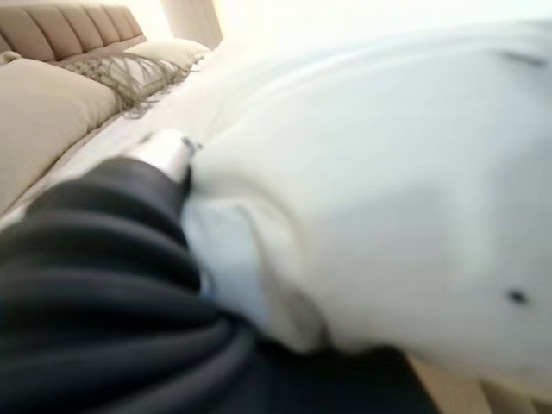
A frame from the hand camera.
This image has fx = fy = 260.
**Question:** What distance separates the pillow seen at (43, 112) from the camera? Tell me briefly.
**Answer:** Roughly 57 centimetres.

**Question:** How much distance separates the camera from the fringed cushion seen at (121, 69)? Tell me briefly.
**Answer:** 82 centimetres or so.

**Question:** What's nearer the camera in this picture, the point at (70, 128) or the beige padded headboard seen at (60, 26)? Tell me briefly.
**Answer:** The point at (70, 128), it seems.

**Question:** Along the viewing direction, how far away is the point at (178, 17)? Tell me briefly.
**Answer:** 214 centimetres.

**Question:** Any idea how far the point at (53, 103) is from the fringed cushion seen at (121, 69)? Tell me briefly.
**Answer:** Around 29 centimetres.

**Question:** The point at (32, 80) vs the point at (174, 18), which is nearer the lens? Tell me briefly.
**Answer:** Looks like the point at (32, 80).

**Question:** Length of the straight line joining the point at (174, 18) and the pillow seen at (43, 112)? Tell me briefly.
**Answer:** Roughly 208 centimetres.

